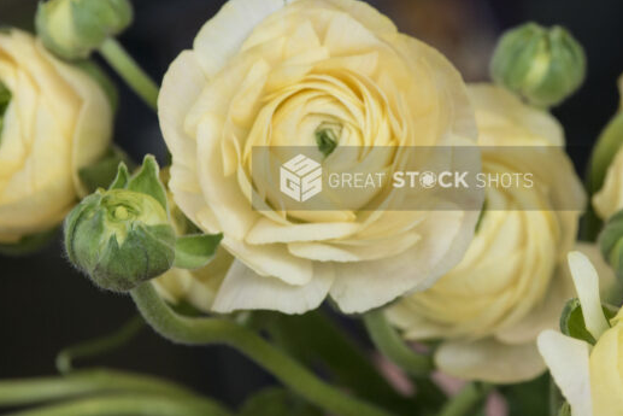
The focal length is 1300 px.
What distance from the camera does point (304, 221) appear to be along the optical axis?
0.22m

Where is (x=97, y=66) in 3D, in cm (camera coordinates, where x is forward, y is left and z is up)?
(27, 4, 3)

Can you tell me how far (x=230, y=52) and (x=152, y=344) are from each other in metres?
1.00

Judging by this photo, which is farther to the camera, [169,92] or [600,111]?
[600,111]

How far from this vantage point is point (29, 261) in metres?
1.64

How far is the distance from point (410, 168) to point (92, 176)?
2.9 inches

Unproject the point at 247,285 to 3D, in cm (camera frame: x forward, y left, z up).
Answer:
(22, 1, -1)

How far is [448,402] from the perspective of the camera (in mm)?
281

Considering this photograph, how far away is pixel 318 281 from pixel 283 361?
5 centimetres

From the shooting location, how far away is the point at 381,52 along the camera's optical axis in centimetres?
21

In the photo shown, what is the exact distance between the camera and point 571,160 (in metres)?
0.26

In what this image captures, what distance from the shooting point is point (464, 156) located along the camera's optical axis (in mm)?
213

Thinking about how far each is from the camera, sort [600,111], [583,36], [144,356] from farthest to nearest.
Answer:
[144,356], [583,36], [600,111]

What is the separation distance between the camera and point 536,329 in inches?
9.7

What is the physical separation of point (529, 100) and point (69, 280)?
1324 mm

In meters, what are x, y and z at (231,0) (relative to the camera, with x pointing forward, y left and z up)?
(0.22, 0.01, 0.03)

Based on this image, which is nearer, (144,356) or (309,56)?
(309,56)

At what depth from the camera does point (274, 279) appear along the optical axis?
0.22m

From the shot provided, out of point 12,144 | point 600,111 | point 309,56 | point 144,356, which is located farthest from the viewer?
point 144,356

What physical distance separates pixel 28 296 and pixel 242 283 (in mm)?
1405

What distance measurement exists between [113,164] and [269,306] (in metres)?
0.06

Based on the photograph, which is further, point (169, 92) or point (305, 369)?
point (305, 369)

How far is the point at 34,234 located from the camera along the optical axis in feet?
0.86
